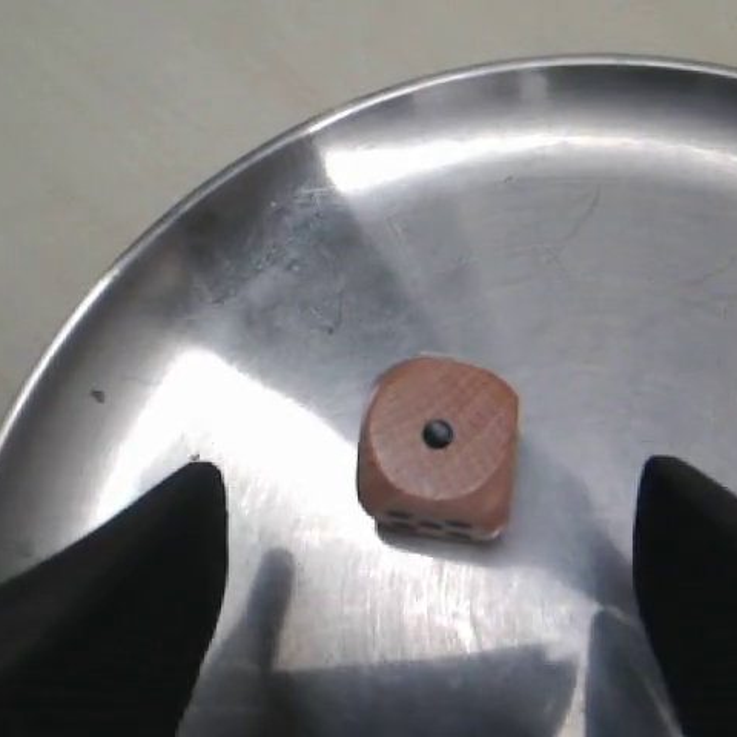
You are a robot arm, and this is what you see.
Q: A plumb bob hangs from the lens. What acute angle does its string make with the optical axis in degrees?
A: 25 degrees
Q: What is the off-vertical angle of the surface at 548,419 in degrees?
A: 88 degrees
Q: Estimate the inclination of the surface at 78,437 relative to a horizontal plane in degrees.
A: 37 degrees
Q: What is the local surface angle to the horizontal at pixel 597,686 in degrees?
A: 0 degrees
